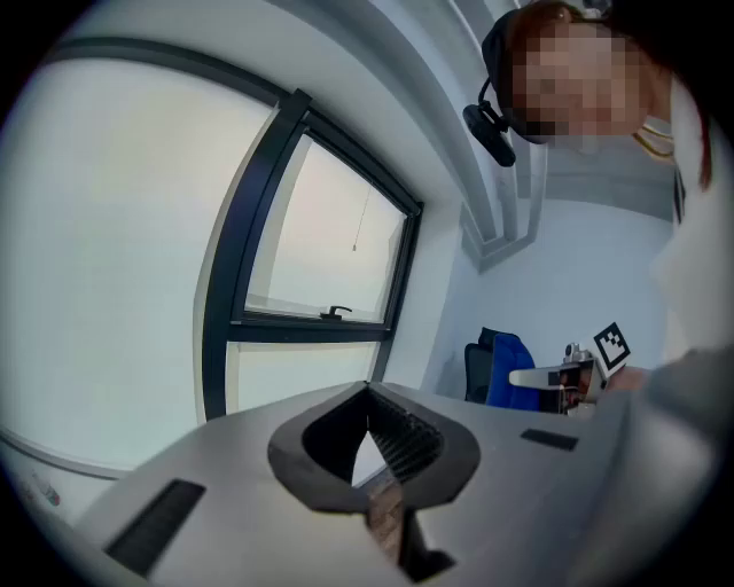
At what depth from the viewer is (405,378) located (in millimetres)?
936

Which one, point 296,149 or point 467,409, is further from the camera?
point 296,149

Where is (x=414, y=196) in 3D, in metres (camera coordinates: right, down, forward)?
(0.308, -0.625, 0.995)

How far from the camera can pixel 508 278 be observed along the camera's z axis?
146.4 cm

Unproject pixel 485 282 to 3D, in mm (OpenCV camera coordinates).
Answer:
(1245, -124, 1593)

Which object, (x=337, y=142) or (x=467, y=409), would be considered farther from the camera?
(x=337, y=142)

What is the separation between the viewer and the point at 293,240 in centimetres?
62.4

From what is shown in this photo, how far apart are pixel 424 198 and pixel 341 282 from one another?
0.784m

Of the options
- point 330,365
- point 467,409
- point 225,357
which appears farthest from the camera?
point 330,365

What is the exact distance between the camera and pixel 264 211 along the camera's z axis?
45.8 cm

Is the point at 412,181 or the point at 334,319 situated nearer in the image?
the point at 334,319

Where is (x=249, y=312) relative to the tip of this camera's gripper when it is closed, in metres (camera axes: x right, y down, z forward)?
(-0.391, 0.005, 0.394)

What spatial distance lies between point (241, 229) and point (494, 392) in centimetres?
66.8

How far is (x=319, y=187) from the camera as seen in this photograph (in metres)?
0.649

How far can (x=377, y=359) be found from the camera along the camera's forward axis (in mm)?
1075

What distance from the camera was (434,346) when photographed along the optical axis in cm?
87.3

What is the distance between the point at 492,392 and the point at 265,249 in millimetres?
723

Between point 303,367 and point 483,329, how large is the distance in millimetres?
1204

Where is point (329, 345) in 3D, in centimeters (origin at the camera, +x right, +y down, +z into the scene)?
(-17.8, 25.1, 81.7)

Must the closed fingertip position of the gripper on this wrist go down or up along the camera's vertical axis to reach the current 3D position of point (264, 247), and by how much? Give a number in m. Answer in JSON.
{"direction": "up", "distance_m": 0.223}

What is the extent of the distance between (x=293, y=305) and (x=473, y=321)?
166.8 centimetres

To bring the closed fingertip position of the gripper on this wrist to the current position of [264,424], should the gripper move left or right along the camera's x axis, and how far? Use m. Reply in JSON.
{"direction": "left", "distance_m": 0.049}

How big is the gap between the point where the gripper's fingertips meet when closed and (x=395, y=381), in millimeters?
1001

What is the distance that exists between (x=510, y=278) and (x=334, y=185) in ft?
5.930

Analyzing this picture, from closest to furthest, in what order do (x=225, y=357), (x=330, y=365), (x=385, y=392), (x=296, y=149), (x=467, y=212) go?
(x=385, y=392) < (x=225, y=357) < (x=296, y=149) < (x=330, y=365) < (x=467, y=212)

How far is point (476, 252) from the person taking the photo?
1507mm

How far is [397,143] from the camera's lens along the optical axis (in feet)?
2.041
